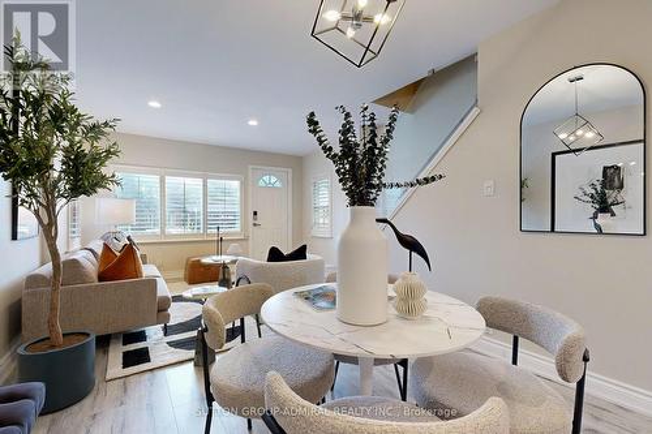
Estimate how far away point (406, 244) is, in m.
1.28
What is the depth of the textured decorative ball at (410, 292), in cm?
116.6
